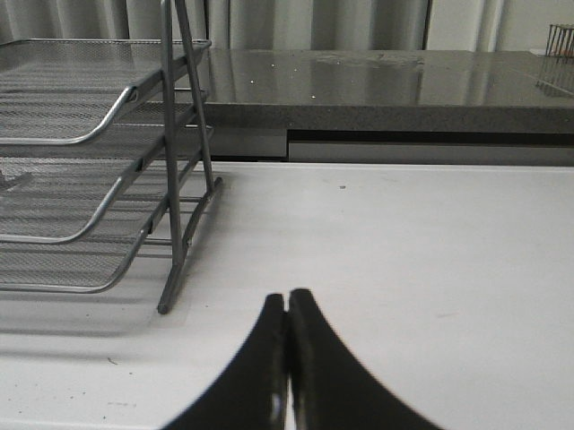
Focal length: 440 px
I'd like to know which is nearer the camera: the spot at (368, 45) or the spot at (162, 379). -> The spot at (162, 379)
Not the pixel distance, the real one: how far is the spot at (162, 379) from the spot at (30, 239)? -> Approximately 136 mm
Please tell me the depth of the spot at (533, 262) as seen from the camera. -> Approximately 455 mm
I need to know: is the spot at (528, 351) nearer the camera than the spot at (416, 235) is? -> Yep
Say the depth of the spot at (30, 239). -> Approximately 309 mm
Report the depth value at the spot at (65, 365). -> Approximately 335 mm
So how far is the spot at (65, 365) from the spot at (416, 235)? -> Approximately 368 mm
